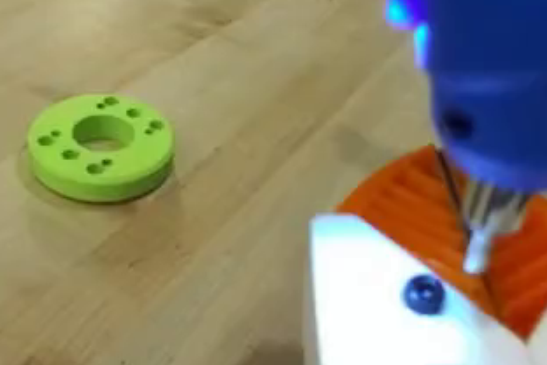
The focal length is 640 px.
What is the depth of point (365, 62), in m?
0.577
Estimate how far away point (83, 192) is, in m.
0.370
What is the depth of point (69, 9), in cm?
55.0
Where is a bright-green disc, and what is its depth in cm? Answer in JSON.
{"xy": [99, 137], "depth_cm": 41.8}
